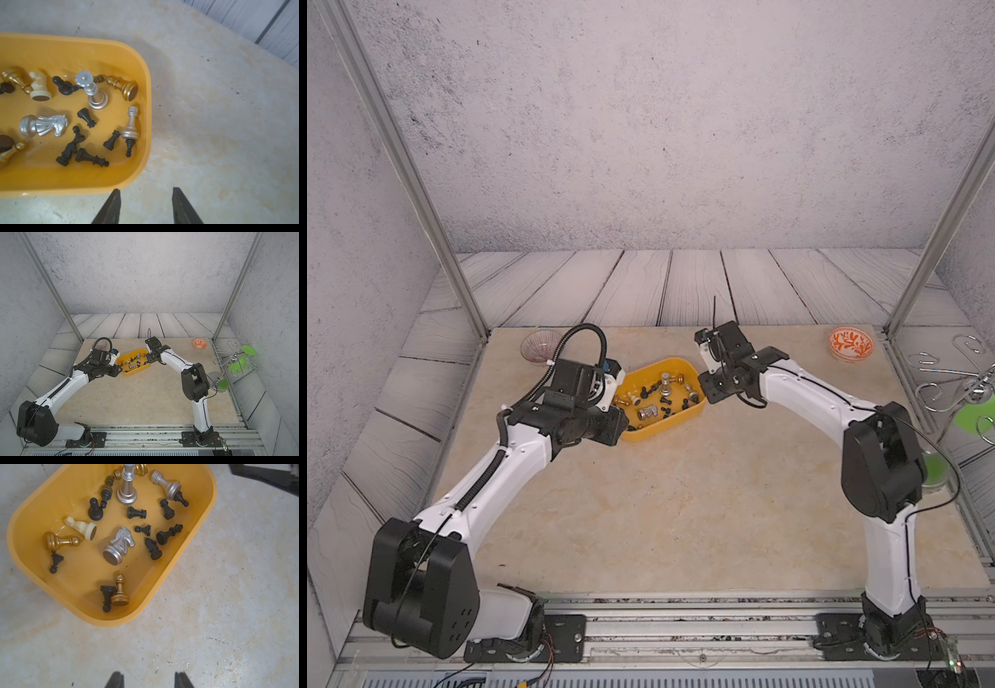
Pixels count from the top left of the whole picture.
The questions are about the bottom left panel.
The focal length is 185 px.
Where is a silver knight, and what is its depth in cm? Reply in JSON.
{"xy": [119, 544], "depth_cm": 24.9}
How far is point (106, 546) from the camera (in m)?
0.241
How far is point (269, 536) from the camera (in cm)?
32.5
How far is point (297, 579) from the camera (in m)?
0.316
